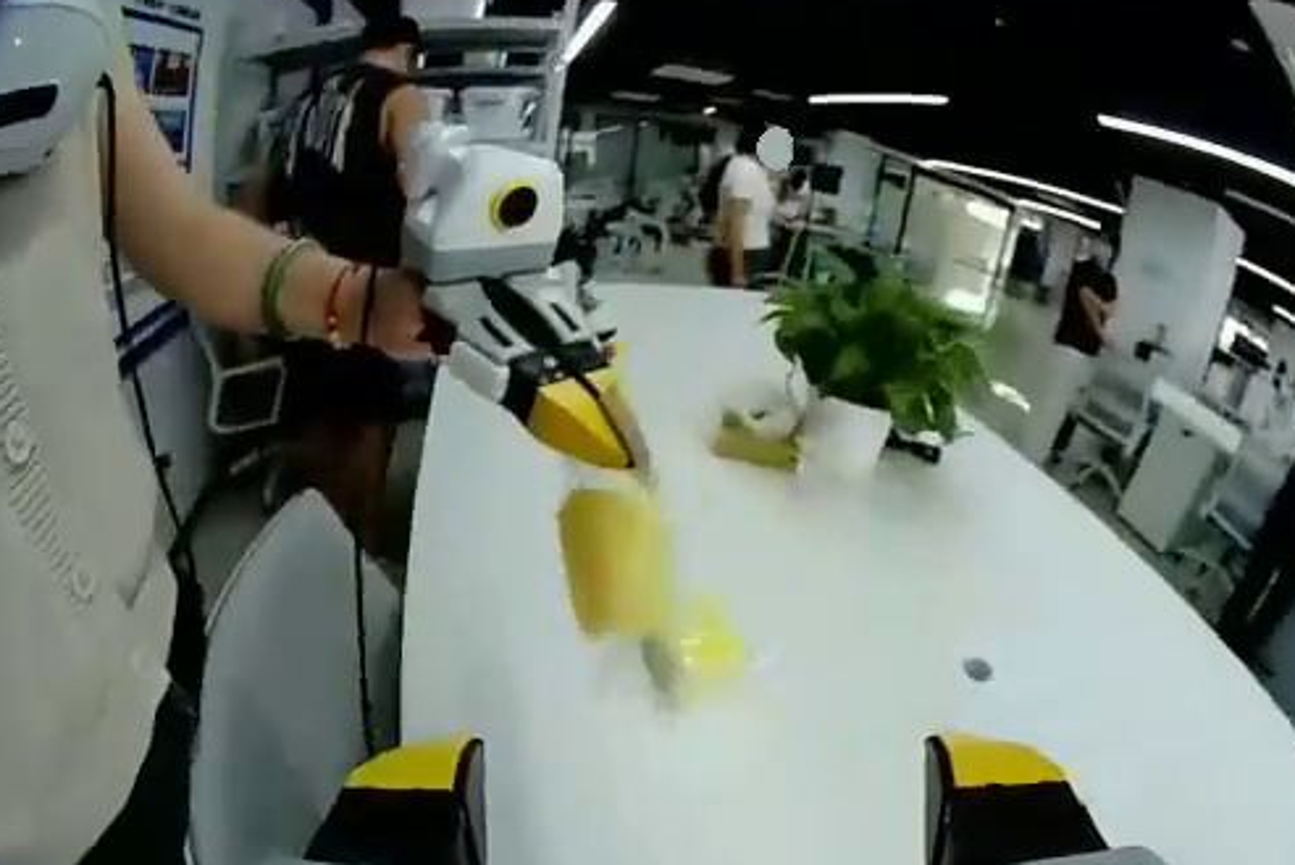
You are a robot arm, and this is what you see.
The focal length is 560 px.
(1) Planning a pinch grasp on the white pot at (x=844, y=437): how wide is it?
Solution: 13.2 cm.
